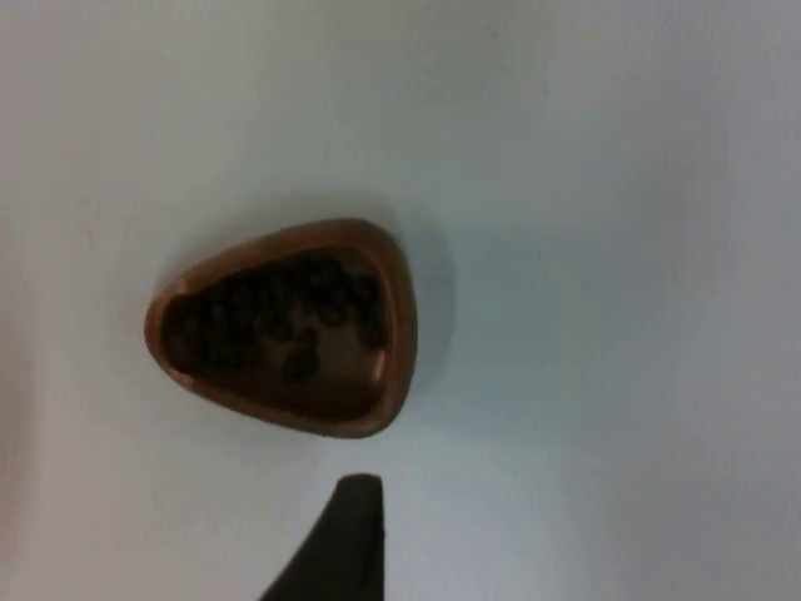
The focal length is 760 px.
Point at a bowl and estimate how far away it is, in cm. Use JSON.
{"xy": [290, 328], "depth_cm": 27.8}
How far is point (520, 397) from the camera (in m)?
0.287
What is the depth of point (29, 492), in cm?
29.7
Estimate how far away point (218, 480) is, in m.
0.293
